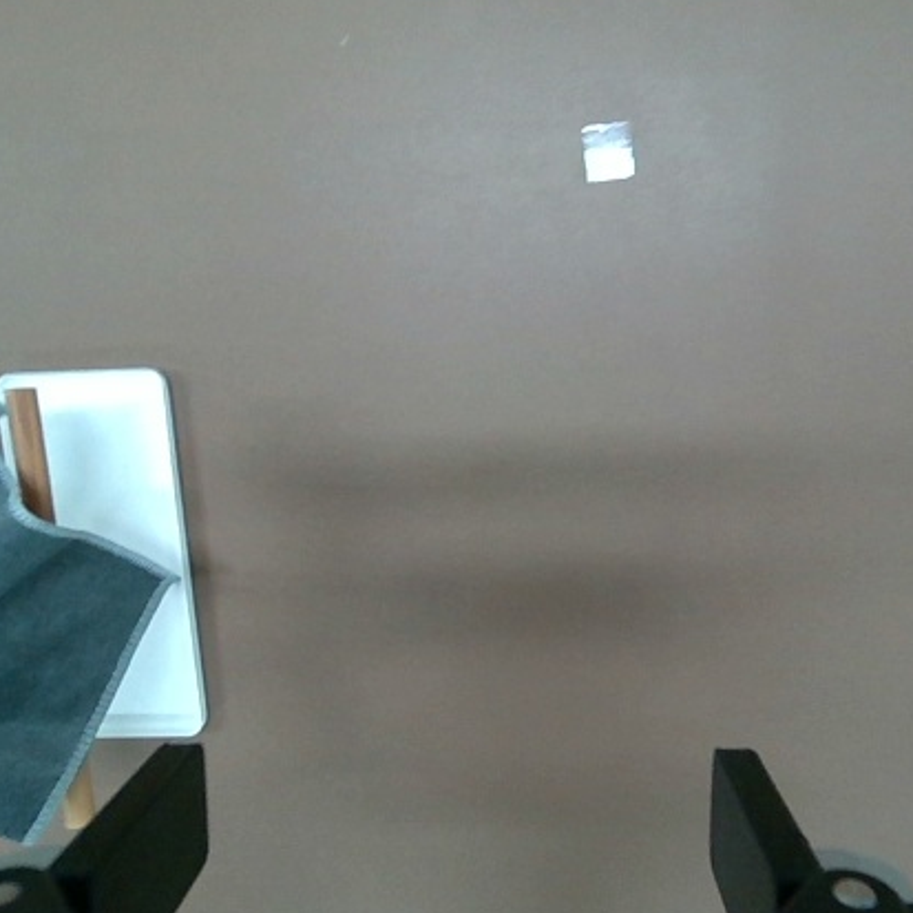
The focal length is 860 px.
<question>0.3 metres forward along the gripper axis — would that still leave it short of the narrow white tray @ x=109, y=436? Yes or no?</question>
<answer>Yes</answer>
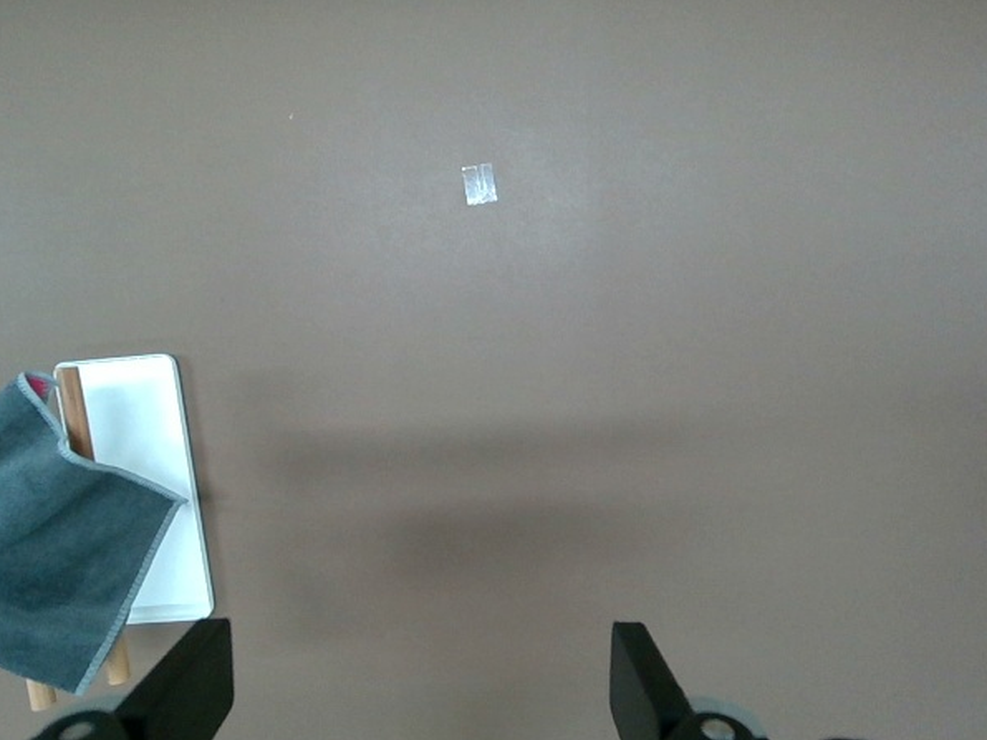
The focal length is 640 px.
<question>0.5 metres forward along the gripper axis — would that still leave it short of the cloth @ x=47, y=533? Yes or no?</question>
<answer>No</answer>
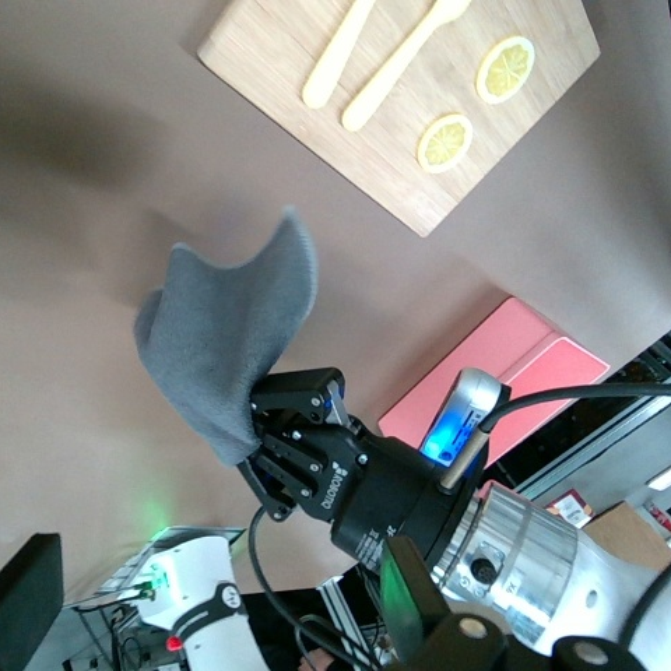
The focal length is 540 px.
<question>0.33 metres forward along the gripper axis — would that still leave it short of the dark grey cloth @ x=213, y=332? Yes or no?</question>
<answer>No</answer>
